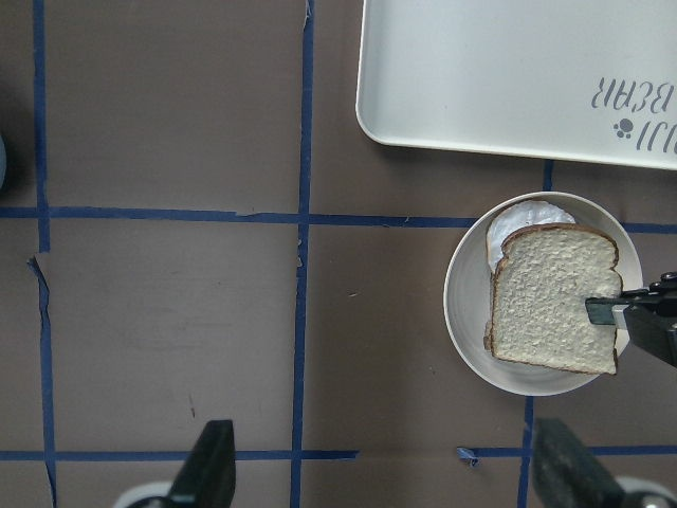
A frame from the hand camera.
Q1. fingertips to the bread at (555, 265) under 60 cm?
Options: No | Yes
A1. Yes

